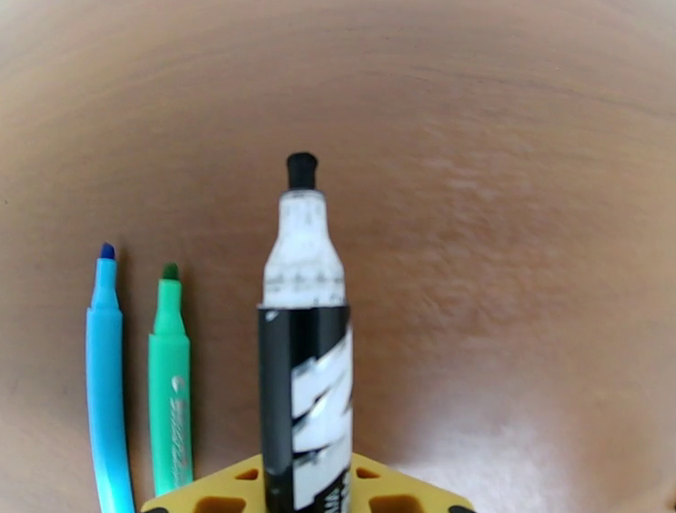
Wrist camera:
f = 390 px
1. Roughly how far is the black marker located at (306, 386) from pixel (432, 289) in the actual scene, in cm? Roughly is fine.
9 cm
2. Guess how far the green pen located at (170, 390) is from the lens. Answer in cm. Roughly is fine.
12 cm
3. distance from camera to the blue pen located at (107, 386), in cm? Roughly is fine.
12 cm
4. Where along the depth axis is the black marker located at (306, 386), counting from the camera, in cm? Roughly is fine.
5 cm
